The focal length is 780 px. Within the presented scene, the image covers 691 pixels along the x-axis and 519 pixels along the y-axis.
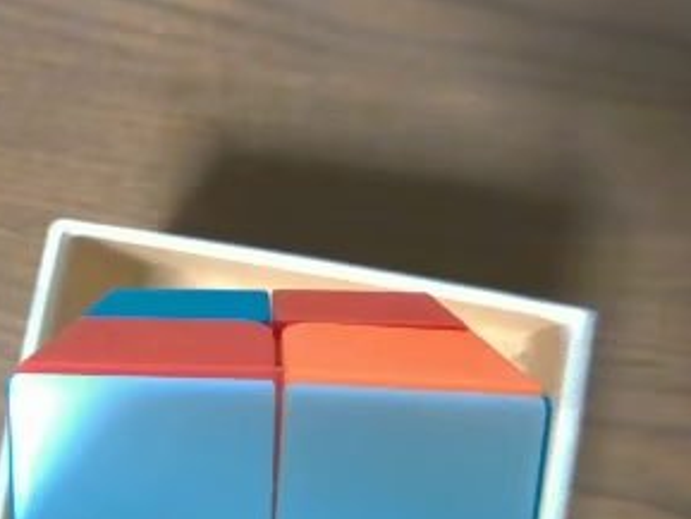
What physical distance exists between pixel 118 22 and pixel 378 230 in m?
0.170

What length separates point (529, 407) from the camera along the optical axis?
0.239 feet

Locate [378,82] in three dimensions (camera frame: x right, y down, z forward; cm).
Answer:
(1.5, -8.3, 37.6)

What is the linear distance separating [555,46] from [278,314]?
12.21 inches

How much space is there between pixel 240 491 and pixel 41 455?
19 millimetres

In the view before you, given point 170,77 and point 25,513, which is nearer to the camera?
point 25,513

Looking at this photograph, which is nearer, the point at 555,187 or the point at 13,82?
the point at 555,187

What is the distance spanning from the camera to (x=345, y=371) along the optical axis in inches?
2.93

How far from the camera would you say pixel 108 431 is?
6.9cm

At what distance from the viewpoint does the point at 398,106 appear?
374mm

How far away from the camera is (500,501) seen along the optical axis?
73 millimetres

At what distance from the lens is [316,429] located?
71 mm

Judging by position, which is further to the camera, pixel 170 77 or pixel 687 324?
pixel 170 77

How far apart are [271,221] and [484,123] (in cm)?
10.8

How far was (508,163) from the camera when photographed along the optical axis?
36.6 centimetres

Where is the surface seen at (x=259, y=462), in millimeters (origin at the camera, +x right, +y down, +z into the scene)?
(-8, 19, 71)

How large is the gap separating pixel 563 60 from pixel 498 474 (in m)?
0.330

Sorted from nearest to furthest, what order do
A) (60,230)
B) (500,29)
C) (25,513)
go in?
(25,513) < (60,230) < (500,29)

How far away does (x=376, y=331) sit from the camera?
0.094 m

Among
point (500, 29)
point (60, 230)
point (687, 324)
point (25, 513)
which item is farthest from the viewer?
point (500, 29)

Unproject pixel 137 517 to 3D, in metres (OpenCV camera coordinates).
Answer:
(-0.020, 0.024, 0.070)

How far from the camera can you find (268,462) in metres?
0.071

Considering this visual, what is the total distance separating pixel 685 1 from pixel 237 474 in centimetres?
36.8
